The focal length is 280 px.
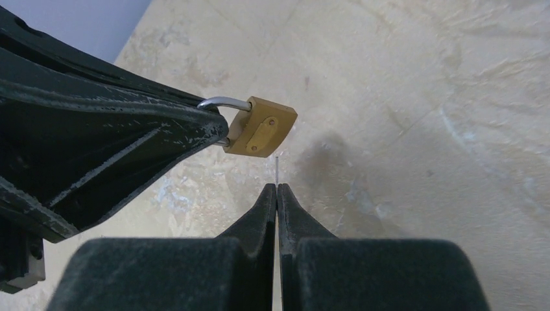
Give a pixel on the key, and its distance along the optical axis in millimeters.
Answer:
[277,170], 208 millimeters

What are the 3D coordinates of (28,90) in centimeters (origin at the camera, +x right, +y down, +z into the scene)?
(-6.9, -1.9, 7.6)

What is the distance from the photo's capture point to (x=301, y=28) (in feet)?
0.74

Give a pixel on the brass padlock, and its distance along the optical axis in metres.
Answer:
(261, 127), 0.159 metres

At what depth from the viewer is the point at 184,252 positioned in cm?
3.4

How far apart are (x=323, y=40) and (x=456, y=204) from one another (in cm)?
14.4

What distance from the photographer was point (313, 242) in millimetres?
35

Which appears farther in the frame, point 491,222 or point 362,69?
point 362,69

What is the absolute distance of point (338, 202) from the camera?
17.9 centimetres

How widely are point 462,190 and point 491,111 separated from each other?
45mm

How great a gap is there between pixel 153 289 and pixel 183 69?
0.30m

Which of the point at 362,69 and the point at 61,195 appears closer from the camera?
the point at 61,195

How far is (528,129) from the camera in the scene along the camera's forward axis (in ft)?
0.45

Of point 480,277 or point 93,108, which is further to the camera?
point 480,277

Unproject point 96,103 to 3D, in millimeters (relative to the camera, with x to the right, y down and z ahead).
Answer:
(-61, -19, 92)

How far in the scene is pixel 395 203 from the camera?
0.529 feet

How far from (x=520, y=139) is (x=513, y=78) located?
3.3cm

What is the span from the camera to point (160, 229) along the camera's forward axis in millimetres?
259

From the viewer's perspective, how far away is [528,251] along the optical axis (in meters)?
0.13
